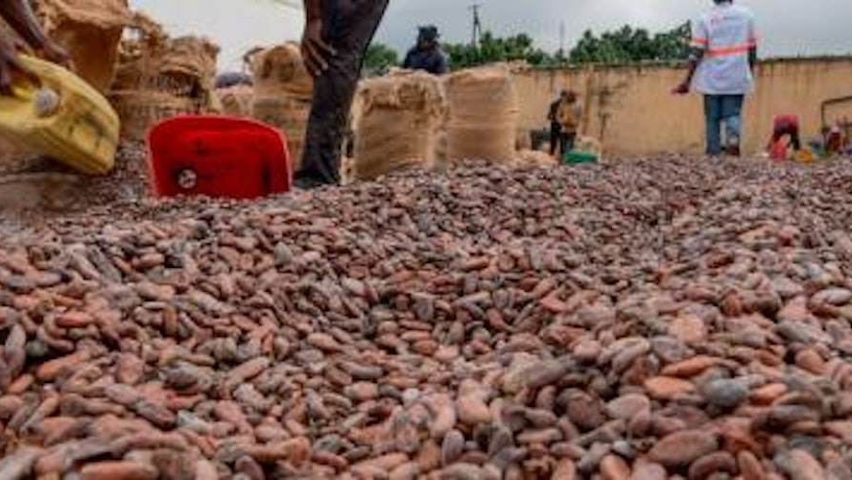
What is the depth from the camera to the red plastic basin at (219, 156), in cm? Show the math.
Edges: (147, 158), (289, 158)
Physical size parallel to the image plane ≈ 37.1 cm
Apparent size = 289 - 147 = 142 px
Focal length ≈ 1200 px
Distance from the camera = focal length × physical size / apparent size = 1200 × 37.1 / 142 = 313.5 cm
